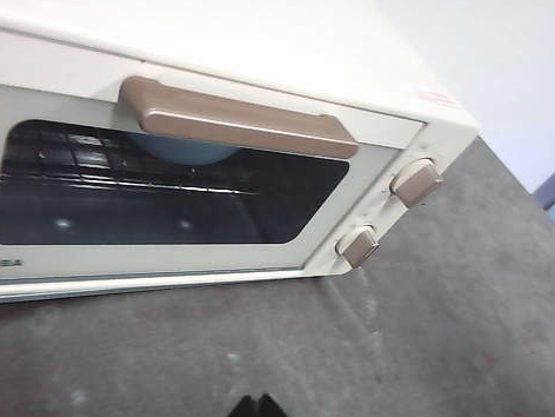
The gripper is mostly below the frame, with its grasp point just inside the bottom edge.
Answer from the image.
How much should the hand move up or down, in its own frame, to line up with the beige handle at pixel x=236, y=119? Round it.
Up 5 cm.
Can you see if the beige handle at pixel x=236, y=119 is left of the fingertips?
Yes.
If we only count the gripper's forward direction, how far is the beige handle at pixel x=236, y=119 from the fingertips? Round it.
16 cm.
